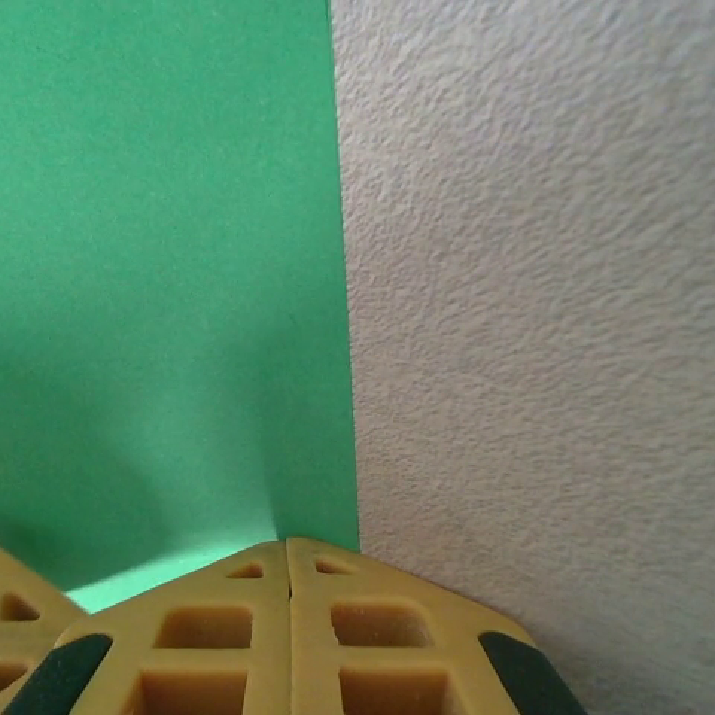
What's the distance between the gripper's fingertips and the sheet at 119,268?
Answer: 5.4 cm
